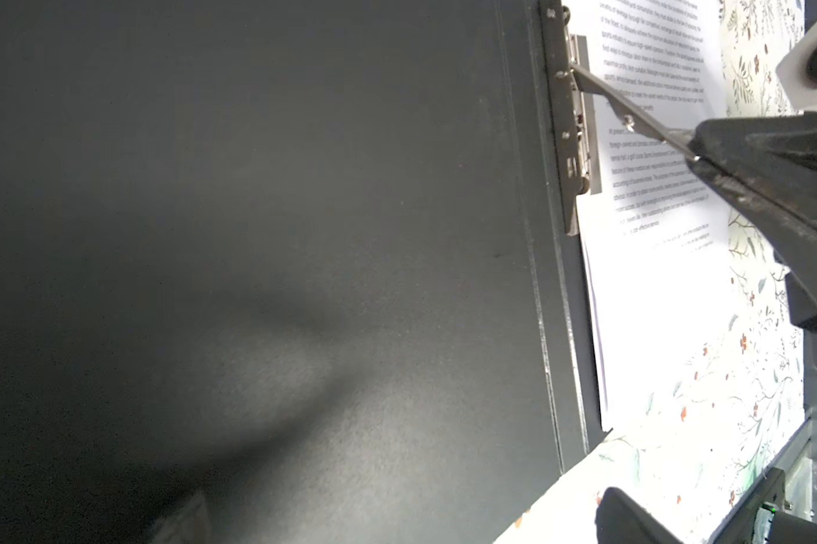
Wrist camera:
How far is the metal spine clip at pixel x=577, y=135 beyond where the jaws currently end, along the gripper axis? Use a full sentence. Answer: The remaining forward travel before the fingers are even with the metal spine clip at pixel x=577, y=135 is 12.8 centimeters.
How far across, left or right, is the metal spine clip at pixel x=577, y=135 from the jaws? Use a full sentence. Answer: Centering the tool tip on the metal spine clip at pixel x=577, y=135 calls for a sideways translation of 8.3 centimeters to the right.
Where does the metal spine clip at pixel x=577, y=135 lie vertically with respect to the gripper's line of approach, according to the wrist camera? Use a full sentence. Answer: Measured in the wrist cam image, the metal spine clip at pixel x=577, y=135's vertical distance from the end effector's aim line is 6.5 centimeters up.
